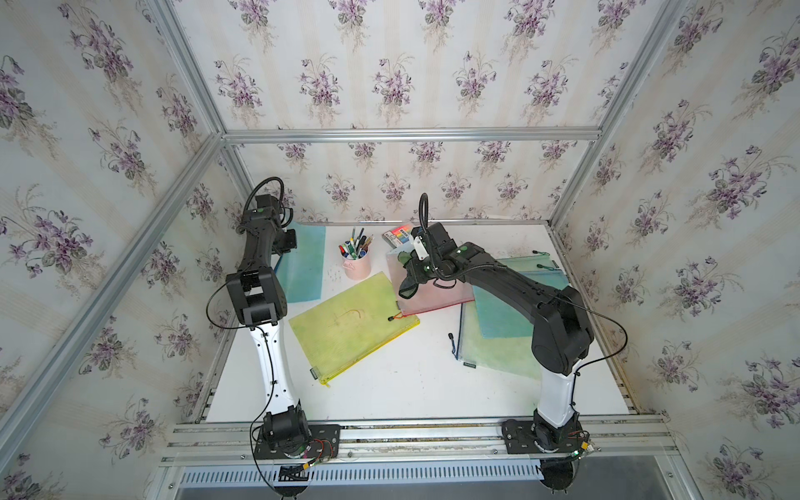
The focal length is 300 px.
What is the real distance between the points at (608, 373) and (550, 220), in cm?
62.6
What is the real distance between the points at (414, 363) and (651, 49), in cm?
104.1
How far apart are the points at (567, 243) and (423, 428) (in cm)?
89.3
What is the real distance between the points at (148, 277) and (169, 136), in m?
0.355
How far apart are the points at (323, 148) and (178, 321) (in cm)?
66.5
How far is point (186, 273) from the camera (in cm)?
82.4
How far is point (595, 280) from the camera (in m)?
1.053
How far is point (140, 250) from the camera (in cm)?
63.2
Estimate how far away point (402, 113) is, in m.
0.954
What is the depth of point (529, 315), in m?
0.531
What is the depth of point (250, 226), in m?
0.749
